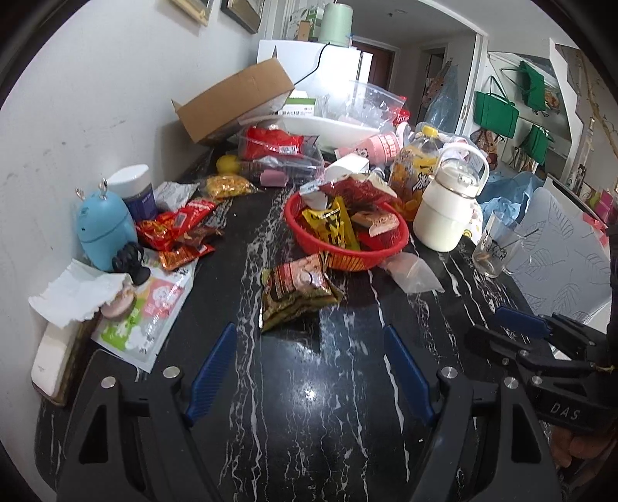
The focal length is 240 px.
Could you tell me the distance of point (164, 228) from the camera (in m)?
0.297

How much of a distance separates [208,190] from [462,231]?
47.6 cm

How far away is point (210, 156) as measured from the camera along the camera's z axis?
609mm

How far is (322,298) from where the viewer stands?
21.6 centimetres

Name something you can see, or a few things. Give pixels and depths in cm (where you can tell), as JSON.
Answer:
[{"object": "dark marbled worktop", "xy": [347, 405], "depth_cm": 18.7}, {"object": "white jug", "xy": [449, 204], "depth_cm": 32.4}, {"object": "red basket", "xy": [346, 241], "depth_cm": 33.0}, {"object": "glass mug", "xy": [496, 247]}, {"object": "blue figurine", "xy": [102, 231]}, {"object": "brown snack packet", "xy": [296, 290], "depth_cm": 22.1}]

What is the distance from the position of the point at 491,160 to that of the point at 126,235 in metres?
2.362

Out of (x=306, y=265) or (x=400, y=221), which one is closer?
(x=306, y=265)

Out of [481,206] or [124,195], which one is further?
[481,206]

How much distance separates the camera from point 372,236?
299 millimetres

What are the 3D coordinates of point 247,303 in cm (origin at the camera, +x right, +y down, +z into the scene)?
(-6.8, 4.7, 26.1)

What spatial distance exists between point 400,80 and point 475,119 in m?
1.886

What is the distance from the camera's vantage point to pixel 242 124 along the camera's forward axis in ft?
1.496

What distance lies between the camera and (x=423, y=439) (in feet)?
0.519

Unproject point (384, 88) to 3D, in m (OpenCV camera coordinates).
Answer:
(1.222, -2.739, 2.880)

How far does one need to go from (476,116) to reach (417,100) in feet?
4.551

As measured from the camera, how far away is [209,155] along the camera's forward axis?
0.625 m

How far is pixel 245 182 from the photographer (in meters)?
0.447

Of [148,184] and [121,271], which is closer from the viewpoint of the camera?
[121,271]
